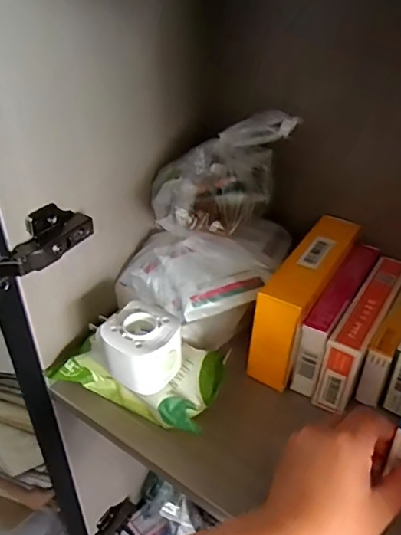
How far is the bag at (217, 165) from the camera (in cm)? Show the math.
Edge pixels: (154, 213), (301, 119)
Real span ~ 15.3 cm
Apparent span = sqrt((301 - 154)**2 + (213 - 119)**2) = 174 px
Focal length ~ 500 px
Distance = focal length * real span / apparent span = 500 * 15.3 / 174 = 44.0 cm
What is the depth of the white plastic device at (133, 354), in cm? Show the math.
Edge pixels: (138, 301), (138, 394)
Real span ~ 7.7 cm
Apparent span = 394 - 301 = 93 px
Distance = focal length * real span / apparent span = 500 * 7.7 / 93 = 41.4 cm
